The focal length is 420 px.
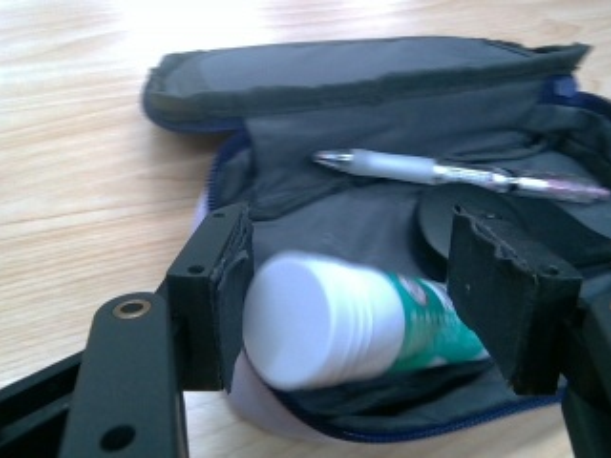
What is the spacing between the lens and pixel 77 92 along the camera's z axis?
223mm

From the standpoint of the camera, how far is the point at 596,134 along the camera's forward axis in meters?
0.21

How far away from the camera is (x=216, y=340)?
0.07 metres

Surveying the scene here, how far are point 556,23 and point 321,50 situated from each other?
0.760 feet

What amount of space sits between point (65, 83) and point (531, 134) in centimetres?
25.6

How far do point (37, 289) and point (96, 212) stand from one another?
0.04 metres

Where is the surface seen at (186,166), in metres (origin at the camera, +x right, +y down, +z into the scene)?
(-0.058, -0.030, 0.201)

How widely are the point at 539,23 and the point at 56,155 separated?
0.36m

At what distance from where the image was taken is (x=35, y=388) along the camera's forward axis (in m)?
0.06

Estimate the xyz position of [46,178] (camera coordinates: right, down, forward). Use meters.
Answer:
(-0.117, -0.023, 0.188)

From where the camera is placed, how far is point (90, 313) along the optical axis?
0.15m

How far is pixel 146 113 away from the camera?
181mm

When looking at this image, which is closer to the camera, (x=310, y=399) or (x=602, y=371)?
(x=602, y=371)

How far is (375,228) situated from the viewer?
0.599 ft

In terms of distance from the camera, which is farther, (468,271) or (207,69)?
(207,69)

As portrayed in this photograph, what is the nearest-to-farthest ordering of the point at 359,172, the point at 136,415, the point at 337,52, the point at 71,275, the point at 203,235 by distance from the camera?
the point at 136,415 < the point at 203,235 < the point at 71,275 < the point at 359,172 < the point at 337,52

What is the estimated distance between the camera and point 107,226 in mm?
178

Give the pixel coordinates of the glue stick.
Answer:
[356,319]

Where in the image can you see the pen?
(459, 176)
